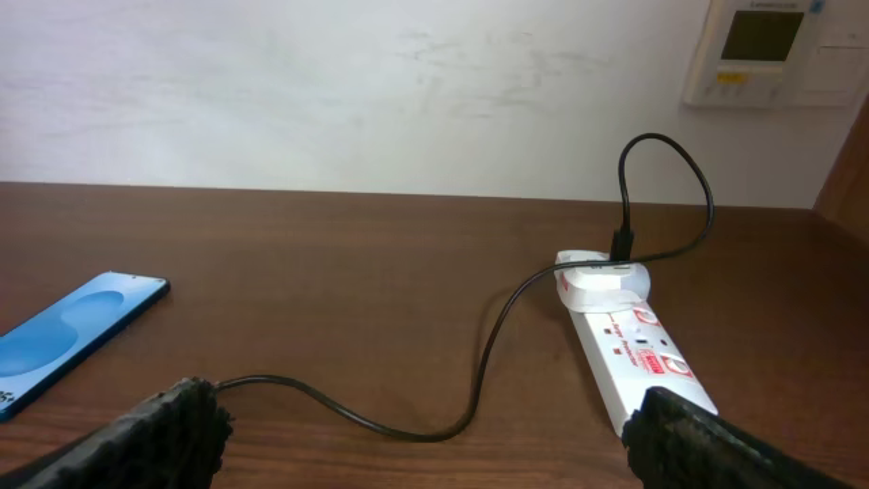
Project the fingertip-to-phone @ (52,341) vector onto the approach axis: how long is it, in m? 0.198
